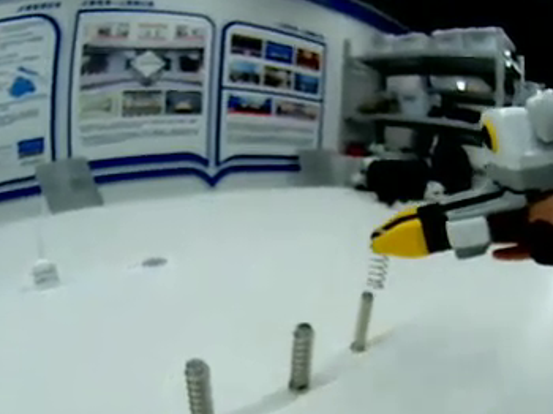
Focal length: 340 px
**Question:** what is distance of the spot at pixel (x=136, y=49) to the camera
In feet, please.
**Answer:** The spot at pixel (x=136, y=49) sits about 6.2ft away.

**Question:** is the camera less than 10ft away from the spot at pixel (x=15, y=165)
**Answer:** Yes.

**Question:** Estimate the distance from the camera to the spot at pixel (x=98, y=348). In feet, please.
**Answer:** Around 0.9ft.

